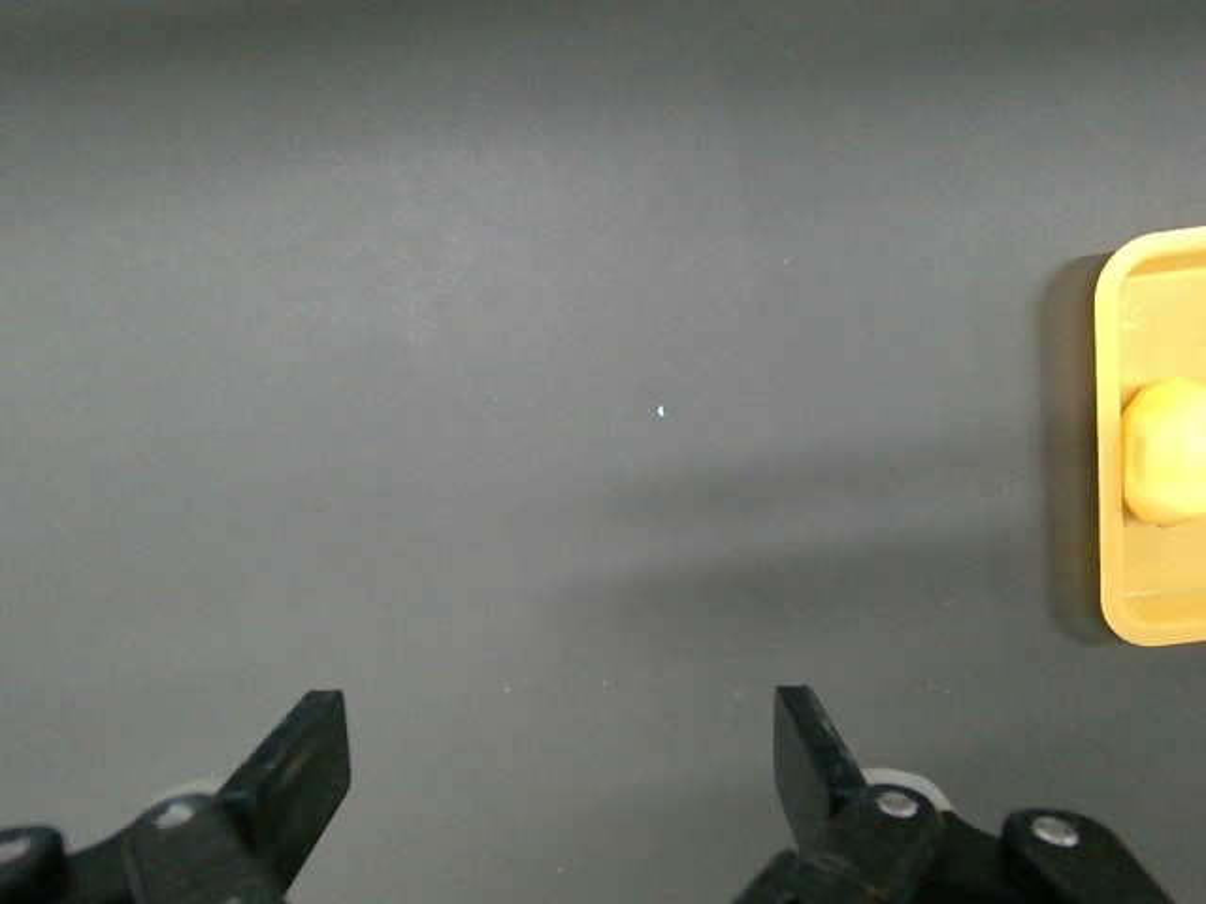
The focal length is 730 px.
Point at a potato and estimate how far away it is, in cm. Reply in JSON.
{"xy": [1169, 449], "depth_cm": 43.3}
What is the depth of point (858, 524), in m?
0.49
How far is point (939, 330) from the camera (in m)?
0.47
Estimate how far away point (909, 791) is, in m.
0.11
